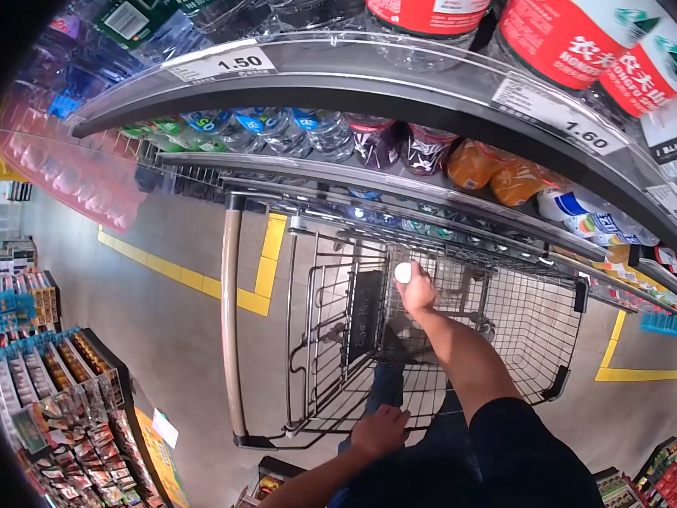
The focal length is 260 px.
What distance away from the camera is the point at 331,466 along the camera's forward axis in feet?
1.173

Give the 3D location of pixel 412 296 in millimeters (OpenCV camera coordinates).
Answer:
(165, 95, 561)

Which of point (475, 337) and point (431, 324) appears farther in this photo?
point (431, 324)

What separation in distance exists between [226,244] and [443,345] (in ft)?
1.280

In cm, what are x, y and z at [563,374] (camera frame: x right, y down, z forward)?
(55.1, 29.6, 41.1)

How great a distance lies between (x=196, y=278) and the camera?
4.894 feet

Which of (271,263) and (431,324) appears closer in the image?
(431,324)

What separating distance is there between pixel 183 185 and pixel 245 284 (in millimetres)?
817

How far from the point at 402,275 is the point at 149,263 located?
1768 millimetres

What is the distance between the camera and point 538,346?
56.3cm

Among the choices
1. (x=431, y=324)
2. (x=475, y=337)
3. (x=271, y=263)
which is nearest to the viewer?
(x=475, y=337)

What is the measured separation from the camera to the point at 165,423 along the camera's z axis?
1.662 m

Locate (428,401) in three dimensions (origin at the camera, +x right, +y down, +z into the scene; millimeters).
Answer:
(437, 737, 1091)

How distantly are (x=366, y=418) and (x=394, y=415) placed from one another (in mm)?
59

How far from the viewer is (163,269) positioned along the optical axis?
1.510 meters

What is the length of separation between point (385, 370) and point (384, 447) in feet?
1.211

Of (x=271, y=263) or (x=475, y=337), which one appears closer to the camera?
(x=475, y=337)

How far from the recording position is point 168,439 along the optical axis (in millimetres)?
1656

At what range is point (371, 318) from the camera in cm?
66.5

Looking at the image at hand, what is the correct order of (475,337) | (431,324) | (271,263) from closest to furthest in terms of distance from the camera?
1. (475,337)
2. (431,324)
3. (271,263)

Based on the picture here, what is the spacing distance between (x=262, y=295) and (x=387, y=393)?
0.825 meters

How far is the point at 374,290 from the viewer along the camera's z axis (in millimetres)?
656

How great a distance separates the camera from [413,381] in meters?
1.168
